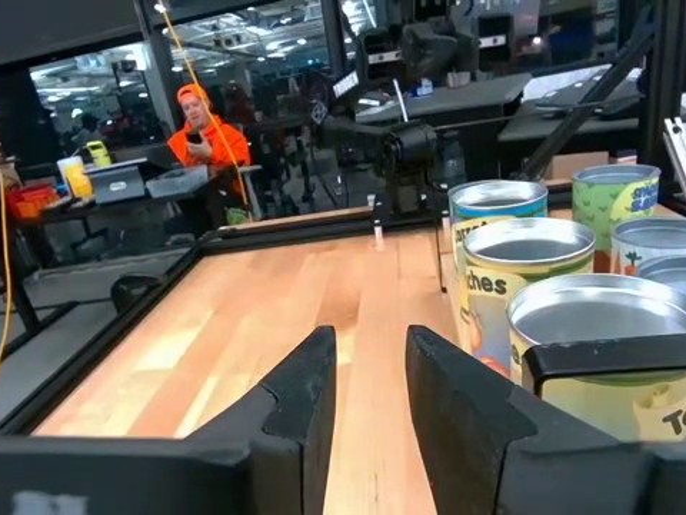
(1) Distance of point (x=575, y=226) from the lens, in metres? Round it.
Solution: 0.26 metres
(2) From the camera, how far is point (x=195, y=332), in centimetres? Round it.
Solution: 54 centimetres
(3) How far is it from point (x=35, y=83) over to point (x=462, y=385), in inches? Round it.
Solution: 173 inches
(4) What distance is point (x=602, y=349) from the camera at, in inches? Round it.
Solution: 4 inches
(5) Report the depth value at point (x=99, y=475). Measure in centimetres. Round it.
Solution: 3 centimetres
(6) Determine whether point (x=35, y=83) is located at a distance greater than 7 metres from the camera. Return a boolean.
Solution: false
